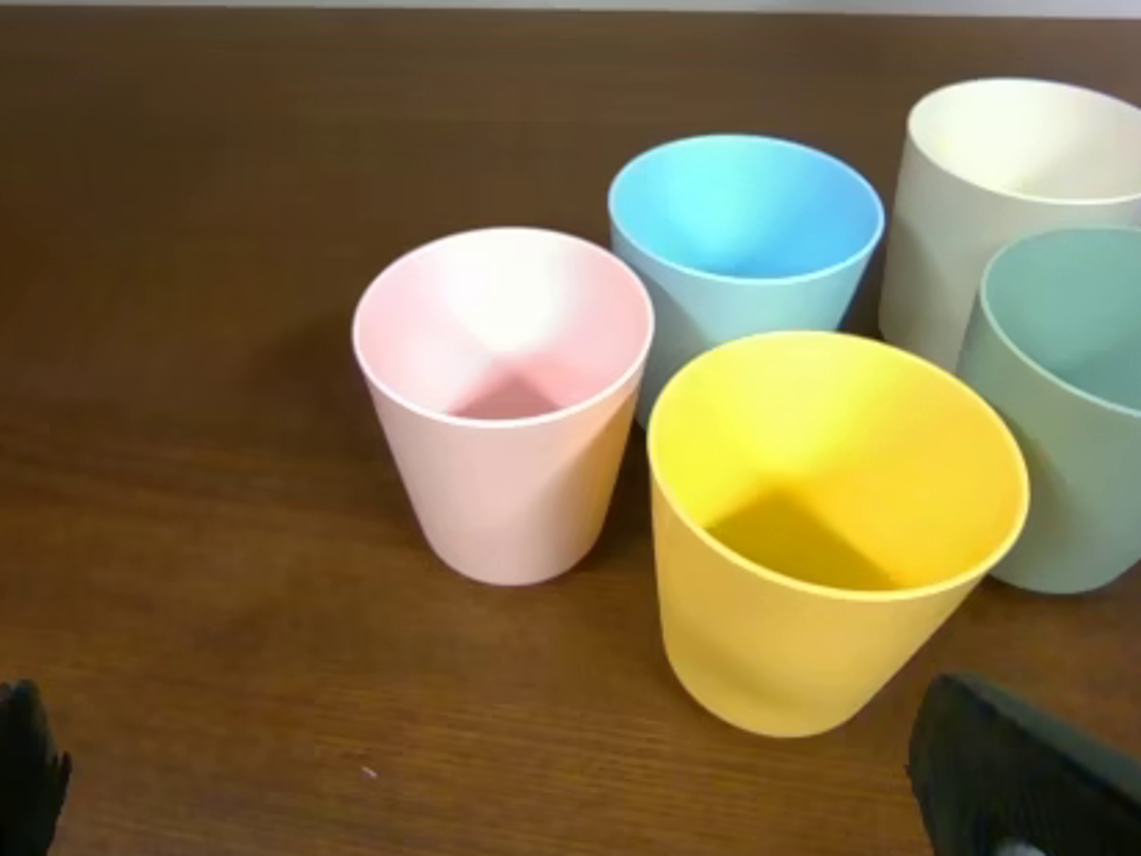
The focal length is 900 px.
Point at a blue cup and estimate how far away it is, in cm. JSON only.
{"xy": [747, 214], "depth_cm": 29.3}
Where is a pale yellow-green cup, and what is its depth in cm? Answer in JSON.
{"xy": [838, 465], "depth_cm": 23.2}
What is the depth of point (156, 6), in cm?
62.7
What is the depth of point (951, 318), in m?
0.29
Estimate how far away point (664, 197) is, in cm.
28.4
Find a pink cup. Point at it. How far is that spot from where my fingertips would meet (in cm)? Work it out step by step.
Where the fingertips would meet: at (487, 725), depth ≈ 9.5 cm
Pink cup: at (501, 332), depth ≈ 26.9 cm
Forward = object depth - fingertip depth = 26.9 - 9.5 = 17.4 cm
Right of the fingertips ≈ 0.2 cm
Down from the fingertips ≈ -5.6 cm
Straight-line distance = sqrt(forward^2 + right^2 + down^2) = sqrt(17.4^2 + 0.2^2 + (-5.6)^2) = 18.3 cm
